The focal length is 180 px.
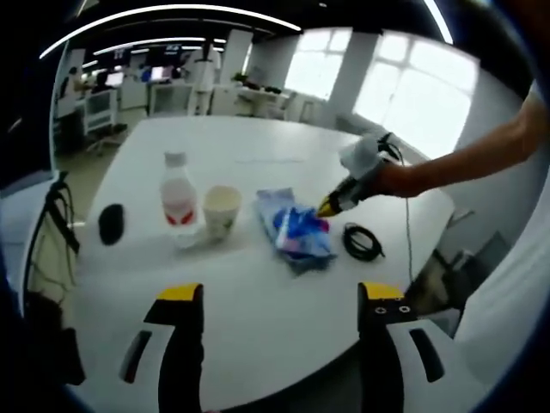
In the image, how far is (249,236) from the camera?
1.166 feet

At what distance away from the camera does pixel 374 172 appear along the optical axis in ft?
0.976

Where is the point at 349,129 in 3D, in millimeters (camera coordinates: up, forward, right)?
(1189, 2524, 1069)

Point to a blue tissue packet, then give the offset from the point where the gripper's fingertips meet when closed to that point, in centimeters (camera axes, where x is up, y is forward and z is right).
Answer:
[296, 231], offset (0.0, 24.1, 3.5)

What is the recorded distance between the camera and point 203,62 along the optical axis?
1823 millimetres

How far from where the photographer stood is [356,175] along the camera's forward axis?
12.24 inches

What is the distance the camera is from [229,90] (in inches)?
105.76

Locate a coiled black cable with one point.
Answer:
(361,243)

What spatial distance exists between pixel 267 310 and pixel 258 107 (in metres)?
3.895

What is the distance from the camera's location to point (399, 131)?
6.832ft

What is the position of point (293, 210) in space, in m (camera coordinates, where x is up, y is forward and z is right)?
(-0.010, 0.416, 0.029)

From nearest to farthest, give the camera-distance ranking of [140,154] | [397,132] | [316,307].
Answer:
[316,307] < [140,154] < [397,132]

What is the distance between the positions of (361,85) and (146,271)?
3.402 meters

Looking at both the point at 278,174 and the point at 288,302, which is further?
the point at 278,174

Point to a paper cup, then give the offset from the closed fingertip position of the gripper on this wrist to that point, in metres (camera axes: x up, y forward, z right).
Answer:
[223,211], offset (0.042, 0.150, -0.087)

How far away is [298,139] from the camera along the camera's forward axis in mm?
931

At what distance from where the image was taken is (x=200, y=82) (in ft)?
6.585

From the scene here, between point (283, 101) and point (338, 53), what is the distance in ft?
5.217

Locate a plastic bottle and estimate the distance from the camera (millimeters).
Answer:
[176,202], 221 millimeters

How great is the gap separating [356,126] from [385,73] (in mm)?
1097

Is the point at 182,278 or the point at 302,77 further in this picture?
the point at 302,77
